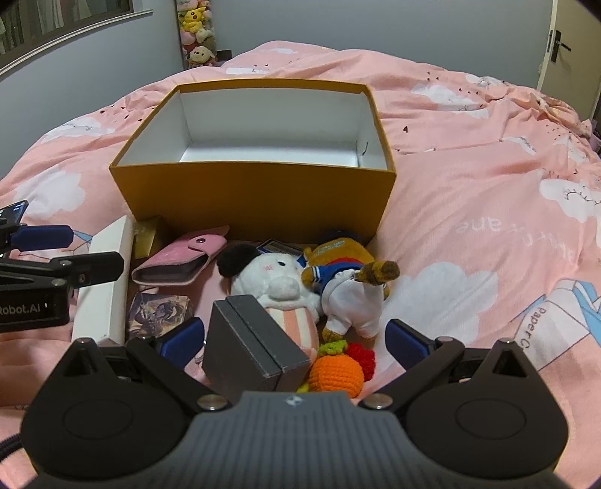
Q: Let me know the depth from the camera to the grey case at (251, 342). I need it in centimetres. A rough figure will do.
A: 15 centimetres
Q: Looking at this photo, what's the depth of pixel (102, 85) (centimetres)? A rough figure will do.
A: 109 centimetres
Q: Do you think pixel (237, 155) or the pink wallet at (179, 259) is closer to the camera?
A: The pink wallet at (179, 259)
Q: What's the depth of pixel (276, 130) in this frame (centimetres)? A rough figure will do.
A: 44 centimetres
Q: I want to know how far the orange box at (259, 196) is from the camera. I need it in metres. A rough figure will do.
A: 0.27 metres
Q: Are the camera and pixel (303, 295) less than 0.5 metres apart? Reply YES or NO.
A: YES
